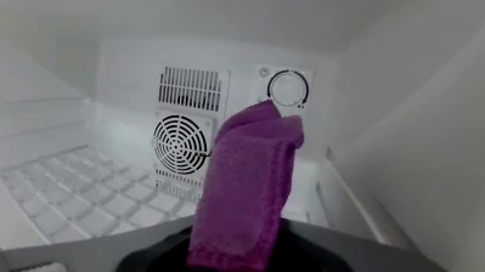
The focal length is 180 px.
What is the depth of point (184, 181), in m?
0.238
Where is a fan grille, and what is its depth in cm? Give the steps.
Position in the image: (179, 141)
Endpoints: (166, 116), (194, 173)
Apparent size = sqrt((194 - 166)^2 + (173 - 116)^2) = 64 px
Physical size: about 8.2 cm
Distance = focal length * physical size / apparent size = 180 * 8.2 / 64 = 23.1 cm
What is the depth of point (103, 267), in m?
0.046
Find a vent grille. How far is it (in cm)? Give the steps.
Position in the image: (187, 88)
Endpoints: (189, 106), (193, 69)
Apparent size = sqrt((193 - 189)^2 + (106 - 69)^2) = 37 px
Physical size: about 4.6 cm
Distance = focal length * physical size / apparent size = 180 * 4.6 / 37 = 22.4 cm
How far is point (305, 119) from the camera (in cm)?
18.6
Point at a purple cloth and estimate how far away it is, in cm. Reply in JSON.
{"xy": [247, 188], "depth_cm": 7.8}
